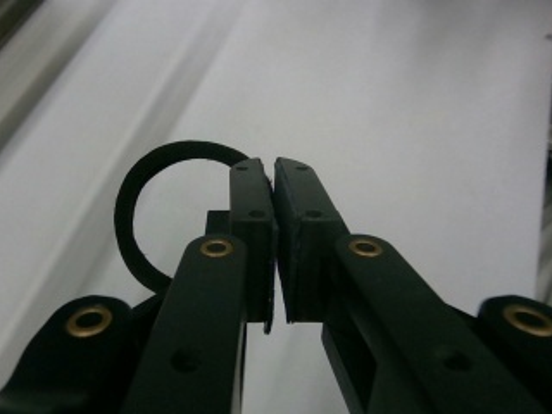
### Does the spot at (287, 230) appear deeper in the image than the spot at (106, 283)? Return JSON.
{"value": false}

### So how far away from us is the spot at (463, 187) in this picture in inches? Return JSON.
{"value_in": 7.5}

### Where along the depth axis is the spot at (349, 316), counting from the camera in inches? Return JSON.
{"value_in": 3.0}

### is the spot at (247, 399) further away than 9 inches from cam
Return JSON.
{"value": false}

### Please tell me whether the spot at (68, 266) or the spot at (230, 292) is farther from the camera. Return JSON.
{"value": "spot at (68, 266)"}

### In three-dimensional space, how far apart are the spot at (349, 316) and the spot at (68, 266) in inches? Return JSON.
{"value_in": 5.1}

